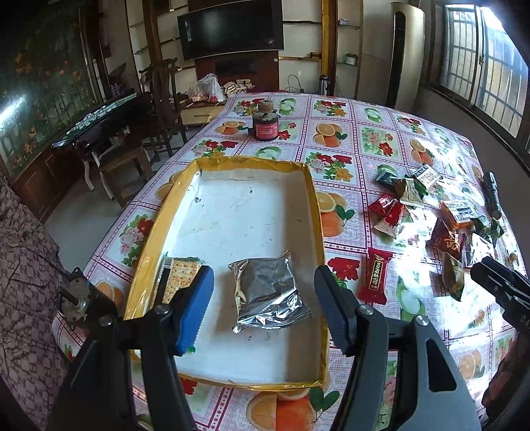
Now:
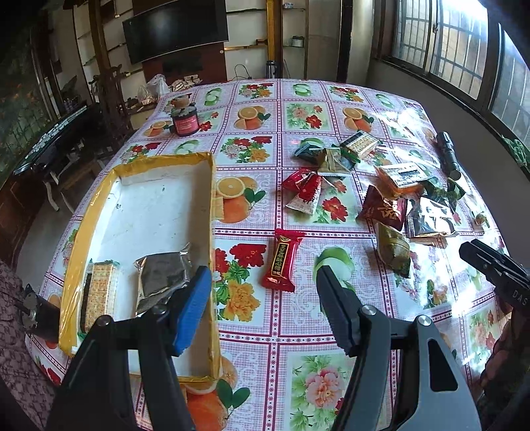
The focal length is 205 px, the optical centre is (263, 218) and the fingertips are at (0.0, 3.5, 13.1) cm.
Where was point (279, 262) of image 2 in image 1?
[376, 278]
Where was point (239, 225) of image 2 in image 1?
[335, 239]
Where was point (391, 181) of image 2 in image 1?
[451, 215]
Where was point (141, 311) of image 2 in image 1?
[246, 316]
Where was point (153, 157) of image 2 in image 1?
[242, 157]
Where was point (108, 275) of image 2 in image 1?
[193, 274]
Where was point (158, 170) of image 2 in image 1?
[245, 171]
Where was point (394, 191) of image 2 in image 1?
[453, 225]
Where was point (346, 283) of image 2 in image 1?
[419, 301]
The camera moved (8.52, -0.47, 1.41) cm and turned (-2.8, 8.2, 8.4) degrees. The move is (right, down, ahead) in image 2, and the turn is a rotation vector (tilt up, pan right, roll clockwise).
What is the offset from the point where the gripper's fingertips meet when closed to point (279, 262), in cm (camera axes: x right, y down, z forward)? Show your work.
In image 1: (376, 278)
Lens distortion: too large to triangulate
Depth by eye: about 19.4 cm
Right of the camera: about 1.6 cm
Down from the camera: about 4.3 cm
Offset = (right, down, depth) - fingertips = (1.6, 4.3, 19.4) - (0.0, 3.5, 13.1) = (1.6, 0.8, 6.3) cm
Is that point where the fingertips would close? no
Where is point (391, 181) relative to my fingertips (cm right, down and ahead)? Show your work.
In image 1: (451, 215)
Lens distortion: too large to triangulate
Depth by eye: about 26.4 cm
Right of the camera: about 19.7 cm
Down from the camera: about -5.7 cm
Offset = (right, down, depth) - fingertips = (19.7, -5.7, 26.4) - (0.0, 3.5, 13.1) = (19.7, -9.2, 13.3) cm
Is that point where the fingertips would close? no
